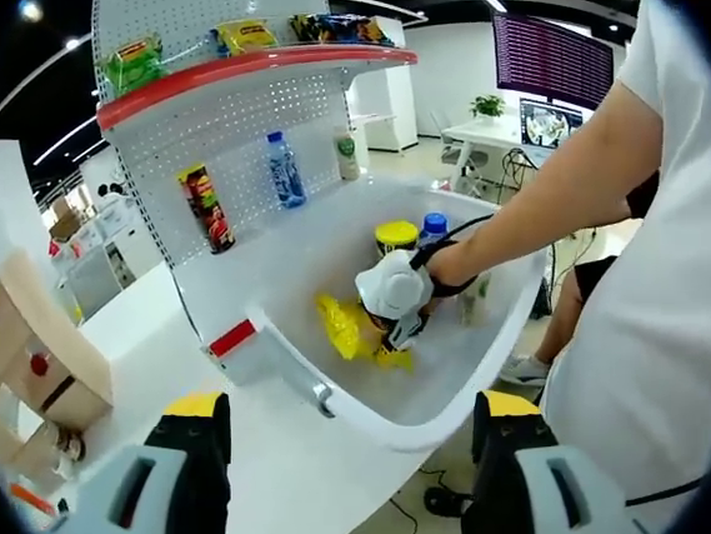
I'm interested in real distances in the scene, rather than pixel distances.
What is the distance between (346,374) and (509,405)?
1.337 feet

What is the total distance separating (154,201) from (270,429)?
22.28 inches

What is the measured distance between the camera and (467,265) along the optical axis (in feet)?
0.97

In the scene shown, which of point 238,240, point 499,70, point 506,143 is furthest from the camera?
point 506,143

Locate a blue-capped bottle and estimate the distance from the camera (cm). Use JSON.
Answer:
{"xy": [434, 226], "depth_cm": 43.8}

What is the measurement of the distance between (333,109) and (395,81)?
3.86 m

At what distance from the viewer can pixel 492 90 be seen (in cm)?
329.0

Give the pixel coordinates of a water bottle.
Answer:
(284, 170)

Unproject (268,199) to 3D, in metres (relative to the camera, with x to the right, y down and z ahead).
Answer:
(-0.250, -0.194, 0.711)

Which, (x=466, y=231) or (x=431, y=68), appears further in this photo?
(x=431, y=68)

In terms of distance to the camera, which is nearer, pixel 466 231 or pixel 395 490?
pixel 395 490

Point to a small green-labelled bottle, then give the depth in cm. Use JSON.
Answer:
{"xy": [346, 154], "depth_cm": 73.4}

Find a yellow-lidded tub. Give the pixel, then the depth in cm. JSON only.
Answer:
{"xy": [394, 235], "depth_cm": 41.5}

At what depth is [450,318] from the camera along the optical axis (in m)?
0.52

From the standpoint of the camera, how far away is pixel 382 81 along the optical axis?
3.48 m

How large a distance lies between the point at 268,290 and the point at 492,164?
3.04 meters

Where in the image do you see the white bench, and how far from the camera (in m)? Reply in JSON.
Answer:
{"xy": [298, 467], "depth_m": 0.331}

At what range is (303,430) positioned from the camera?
38.4 centimetres

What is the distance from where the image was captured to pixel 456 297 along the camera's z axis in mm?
560

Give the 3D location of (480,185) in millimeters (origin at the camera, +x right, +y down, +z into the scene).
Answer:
(1416, -920, 2648)

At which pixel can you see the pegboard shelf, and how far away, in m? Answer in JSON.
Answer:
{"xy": [241, 154], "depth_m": 0.609}

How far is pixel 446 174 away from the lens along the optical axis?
3.20 m

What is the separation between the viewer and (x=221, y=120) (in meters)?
0.53
